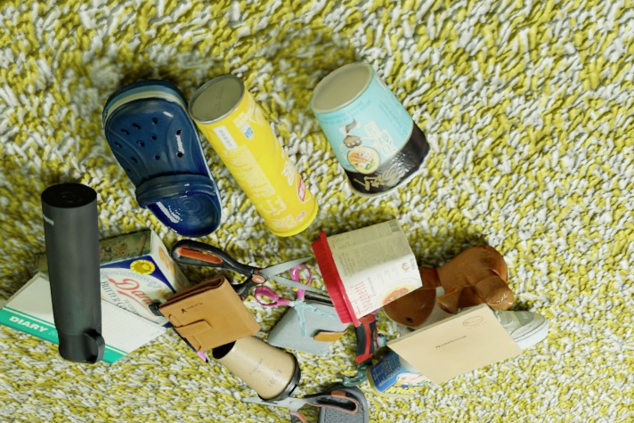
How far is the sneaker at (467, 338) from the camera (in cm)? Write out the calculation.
Edges: (405, 363), (539, 315)
Physical size across the view ≈ 22.4 cm
Size in pixels = sqrt((539 - 405)^2 + (363 - 315)^2) = 142 px
Focal length ≈ 820 px
Depth = focal length * physical size / size in pixels = 820 * 22.4 / 142 = 129.4 cm
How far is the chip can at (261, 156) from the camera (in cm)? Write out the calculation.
Edges: (207, 81), (303, 230)
Physical size across the view ≈ 20.9 cm
Size in pixels = sqrt((303 - 207)^2 + (230 - 81)^2) = 177 px
Depth = focal length * physical size / size in pixels = 820 * 20.9 / 177 = 96.8 cm
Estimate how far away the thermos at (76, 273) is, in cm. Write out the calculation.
Edges: (67, 183), (82, 362)
Physical size across the view ≈ 23.5 cm
Size in pixels = sqrt((82 - 67)^2 + (362 - 183)^2) = 180 px
Depth = focal length * physical size / size in pixels = 820 * 23.5 / 180 = 107.1 cm
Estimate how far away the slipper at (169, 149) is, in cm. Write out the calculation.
Edges: (134, 83), (191, 237)
Physical size across the view ≈ 19.5 cm
Size in pixels = sqrt((191 - 134)^2 + (237 - 83)^2) = 164 px
Depth = focal length * physical size / size in pixels = 820 * 19.5 / 164 = 97.5 cm
